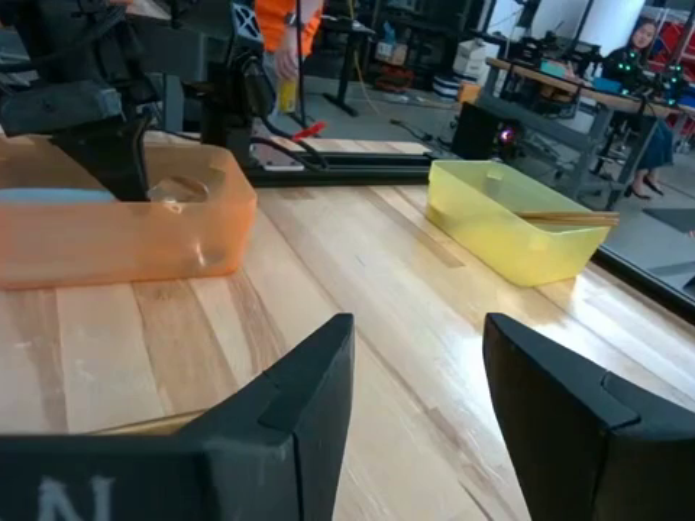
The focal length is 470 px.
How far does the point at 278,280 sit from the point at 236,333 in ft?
0.25

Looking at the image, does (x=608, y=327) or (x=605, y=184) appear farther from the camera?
(x=605, y=184)

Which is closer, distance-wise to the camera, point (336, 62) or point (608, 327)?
point (608, 327)

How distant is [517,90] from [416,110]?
4.777ft

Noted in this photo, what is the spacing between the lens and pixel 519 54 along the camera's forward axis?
12.064ft

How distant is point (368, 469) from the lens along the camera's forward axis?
0.25 meters

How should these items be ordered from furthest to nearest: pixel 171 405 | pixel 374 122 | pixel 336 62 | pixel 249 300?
1. pixel 336 62
2. pixel 374 122
3. pixel 249 300
4. pixel 171 405

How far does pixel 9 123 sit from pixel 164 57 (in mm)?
110

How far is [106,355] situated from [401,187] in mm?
443

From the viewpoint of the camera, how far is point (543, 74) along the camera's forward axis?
10.784ft

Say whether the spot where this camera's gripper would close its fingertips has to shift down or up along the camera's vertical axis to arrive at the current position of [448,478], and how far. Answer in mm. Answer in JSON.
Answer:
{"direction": "down", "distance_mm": 103}

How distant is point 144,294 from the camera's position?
0.35 m

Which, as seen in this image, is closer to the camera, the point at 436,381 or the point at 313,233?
the point at 436,381

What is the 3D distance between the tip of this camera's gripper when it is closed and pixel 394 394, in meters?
0.21

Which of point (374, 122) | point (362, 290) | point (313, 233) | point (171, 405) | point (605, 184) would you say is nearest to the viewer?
point (171, 405)

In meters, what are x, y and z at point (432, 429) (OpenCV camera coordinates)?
(0.053, 0.103, 0.286)

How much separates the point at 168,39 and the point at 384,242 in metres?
0.26

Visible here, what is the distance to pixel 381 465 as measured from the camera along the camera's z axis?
258mm

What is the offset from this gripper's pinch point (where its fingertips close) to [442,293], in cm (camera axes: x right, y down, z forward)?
(6.8, 1.2, 31.7)

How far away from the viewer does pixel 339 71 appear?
195.71 inches

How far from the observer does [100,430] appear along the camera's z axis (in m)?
0.24

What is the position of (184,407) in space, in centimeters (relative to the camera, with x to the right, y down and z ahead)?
(-9.0, 8.2, 27.0)

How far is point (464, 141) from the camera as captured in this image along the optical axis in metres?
3.74

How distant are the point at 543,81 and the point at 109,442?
148.99 inches

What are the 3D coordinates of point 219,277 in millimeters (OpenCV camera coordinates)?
(-101, 13, 386)

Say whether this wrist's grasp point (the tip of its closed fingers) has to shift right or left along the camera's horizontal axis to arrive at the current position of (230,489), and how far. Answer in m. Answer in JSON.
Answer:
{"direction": "left", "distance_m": 0.029}

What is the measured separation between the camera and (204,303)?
354 mm
